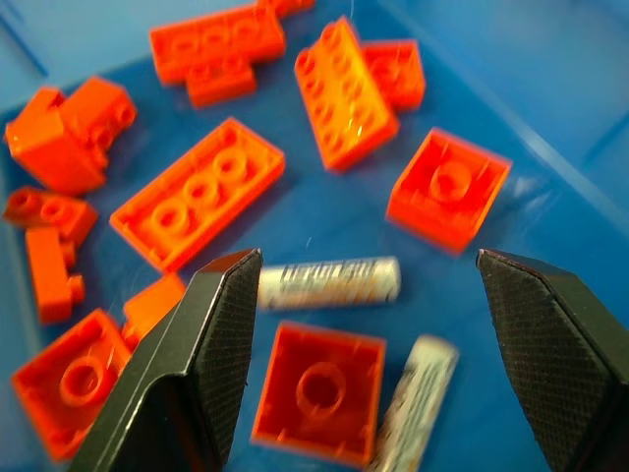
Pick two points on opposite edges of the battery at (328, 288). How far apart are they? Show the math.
Physical size ≈ 1.5 cm
Edge pixels: (327, 262), (330, 306)
Size in pixels = √((330 - 327)² + (306 - 262)²) = 44 px
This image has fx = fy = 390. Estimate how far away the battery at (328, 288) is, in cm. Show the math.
Distance = focal length · physical size / size in pixels = 390 · 1.5 / 44 = 13.3 cm
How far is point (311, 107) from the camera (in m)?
0.168
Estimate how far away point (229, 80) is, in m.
0.177
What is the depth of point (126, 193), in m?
0.162
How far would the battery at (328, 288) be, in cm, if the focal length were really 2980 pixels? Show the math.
Distance = focal length · physical size / size in pixels = 2980 · 1.5 / 44 = 101.6 cm
